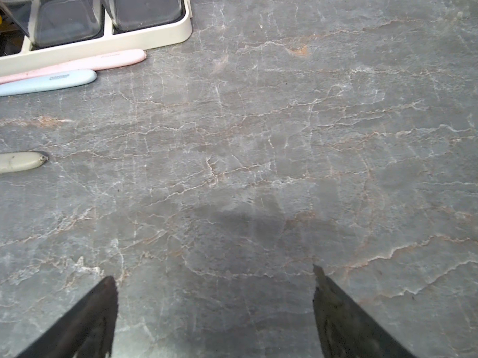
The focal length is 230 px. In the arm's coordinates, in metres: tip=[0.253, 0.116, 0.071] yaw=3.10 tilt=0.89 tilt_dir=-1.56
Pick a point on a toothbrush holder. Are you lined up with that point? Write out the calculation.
Toothbrush holder: at (70, 53)
Where the gripper would land, going straight down: (220, 285)
Gap right in the picture ≈ -0.141 m
Gap up in the picture ≈ 0.183 m
Picture right, in the arm's axes = (cos(yaw), sin(yaw)) = (cos(3.10), sin(3.10)) = (-0.999, 0.042)
Picture up, in the arm's axes = (-sin(yaw), cos(yaw)) = (-0.042, -0.999)
Move = gap right × picture right + gap up × picture up = -0.141 × (-0.999, 0.042) + 0.183 × (-0.042, -0.999) = (0.133, -0.189) m
New position = tip + move = (0.253, 0.116) + (0.133, -0.189) = (0.386, -0.073) m
Distance to move = √(0.133² + (-0.189)²) = 0.231 m
Lined up (within 0.02 m)? 0.231 ≥ 0.02, so no
